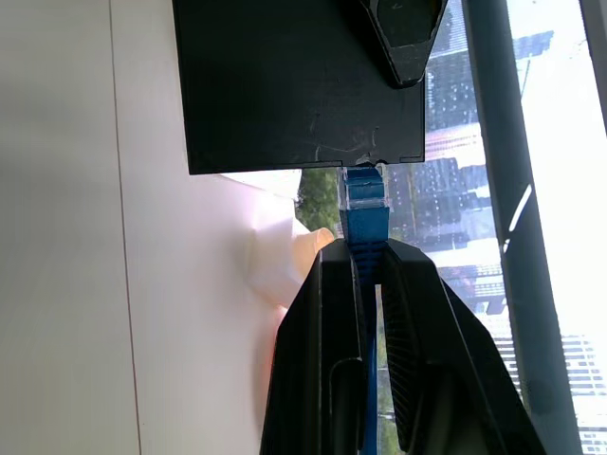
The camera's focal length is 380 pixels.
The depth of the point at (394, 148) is 0.09 meters.
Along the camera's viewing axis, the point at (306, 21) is 0.09 meters out.
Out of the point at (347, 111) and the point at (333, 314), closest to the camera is the point at (333, 314).
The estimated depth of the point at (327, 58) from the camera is 0.09 meters.
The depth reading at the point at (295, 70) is 0.09 meters.
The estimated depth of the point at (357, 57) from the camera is 0.09 meters.
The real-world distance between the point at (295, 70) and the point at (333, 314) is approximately 0.05 meters.
